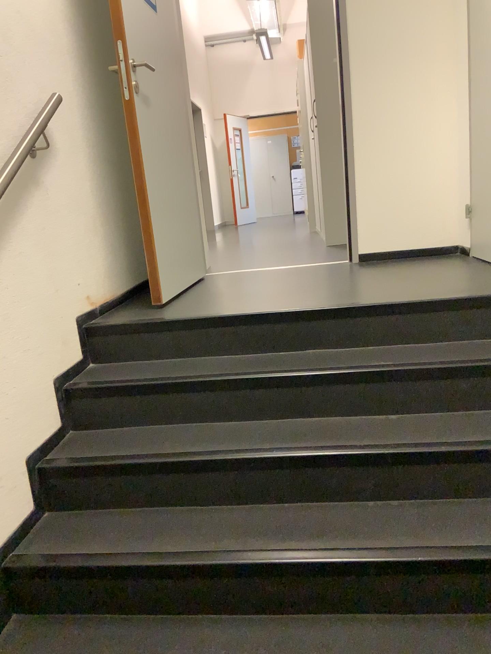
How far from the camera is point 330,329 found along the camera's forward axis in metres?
2.13

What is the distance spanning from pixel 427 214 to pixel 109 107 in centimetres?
184

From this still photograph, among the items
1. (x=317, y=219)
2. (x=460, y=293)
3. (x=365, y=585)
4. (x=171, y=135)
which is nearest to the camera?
(x=365, y=585)

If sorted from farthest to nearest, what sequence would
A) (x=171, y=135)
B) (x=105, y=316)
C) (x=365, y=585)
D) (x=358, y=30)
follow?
(x=358, y=30) → (x=171, y=135) → (x=105, y=316) → (x=365, y=585)

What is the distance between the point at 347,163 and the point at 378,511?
2.05 meters

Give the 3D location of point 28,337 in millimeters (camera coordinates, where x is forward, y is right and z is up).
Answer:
(1787, -711, -57)

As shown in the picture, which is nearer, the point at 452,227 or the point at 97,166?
the point at 97,166

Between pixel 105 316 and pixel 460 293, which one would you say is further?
pixel 105 316

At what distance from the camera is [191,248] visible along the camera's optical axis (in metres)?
2.99

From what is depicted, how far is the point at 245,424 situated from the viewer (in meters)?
1.88

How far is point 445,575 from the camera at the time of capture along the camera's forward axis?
1.41 m

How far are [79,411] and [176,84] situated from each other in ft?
6.30

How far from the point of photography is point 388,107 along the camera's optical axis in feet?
10.0

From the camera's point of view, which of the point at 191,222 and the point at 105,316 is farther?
the point at 191,222

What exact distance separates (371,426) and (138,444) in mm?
780

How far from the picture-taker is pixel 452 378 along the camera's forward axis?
1.87 m

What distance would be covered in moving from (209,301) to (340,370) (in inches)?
31.7

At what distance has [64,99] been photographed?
2236 mm

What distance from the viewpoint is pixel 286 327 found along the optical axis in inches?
84.2

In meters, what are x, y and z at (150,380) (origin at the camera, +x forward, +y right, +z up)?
(1.97, -0.34, -0.22)

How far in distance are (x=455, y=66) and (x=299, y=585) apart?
2.76 metres

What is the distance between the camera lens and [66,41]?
2268mm

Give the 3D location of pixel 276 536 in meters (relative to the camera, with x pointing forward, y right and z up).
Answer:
(1.53, 0.09, -0.61)
